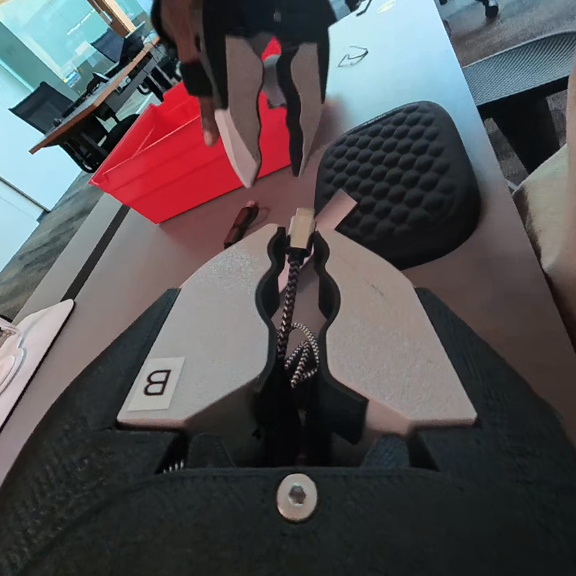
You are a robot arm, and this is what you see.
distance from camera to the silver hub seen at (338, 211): 0.26 metres.
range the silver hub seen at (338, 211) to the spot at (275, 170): 0.18 metres.
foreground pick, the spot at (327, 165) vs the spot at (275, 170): The spot at (327, 165).
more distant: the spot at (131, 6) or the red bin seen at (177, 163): The spot at (131, 6).
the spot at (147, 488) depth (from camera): 0.05 metres.
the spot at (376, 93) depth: 0.39 metres.
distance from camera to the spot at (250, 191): 0.43 metres.
